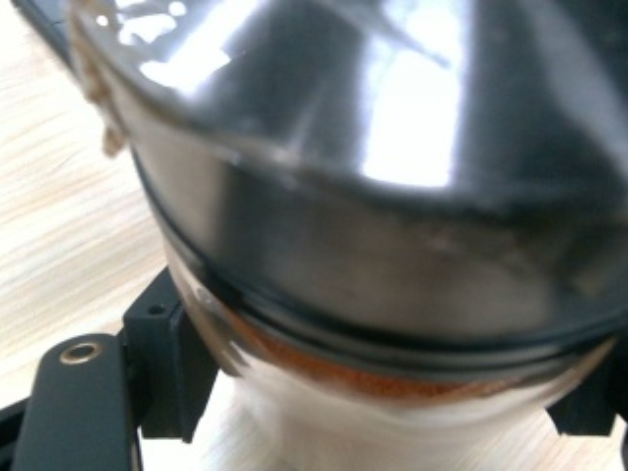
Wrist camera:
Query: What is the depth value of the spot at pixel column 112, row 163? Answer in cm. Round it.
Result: 21 cm
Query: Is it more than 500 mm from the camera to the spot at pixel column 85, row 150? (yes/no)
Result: no
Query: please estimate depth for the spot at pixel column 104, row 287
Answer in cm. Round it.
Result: 17 cm
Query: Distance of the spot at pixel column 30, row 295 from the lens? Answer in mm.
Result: 168 mm
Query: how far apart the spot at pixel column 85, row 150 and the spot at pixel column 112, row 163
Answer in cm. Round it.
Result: 2 cm
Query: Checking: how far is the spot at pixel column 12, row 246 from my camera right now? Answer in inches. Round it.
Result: 7 in
